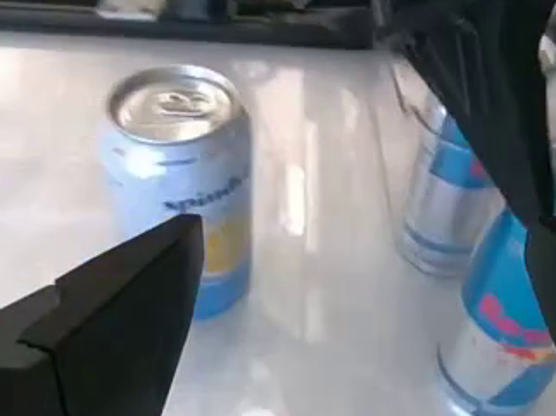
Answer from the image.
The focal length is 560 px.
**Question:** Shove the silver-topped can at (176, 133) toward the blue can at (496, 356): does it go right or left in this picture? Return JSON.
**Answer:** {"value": "right"}

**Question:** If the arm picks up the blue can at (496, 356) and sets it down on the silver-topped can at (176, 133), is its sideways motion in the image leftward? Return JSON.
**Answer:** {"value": "yes"}

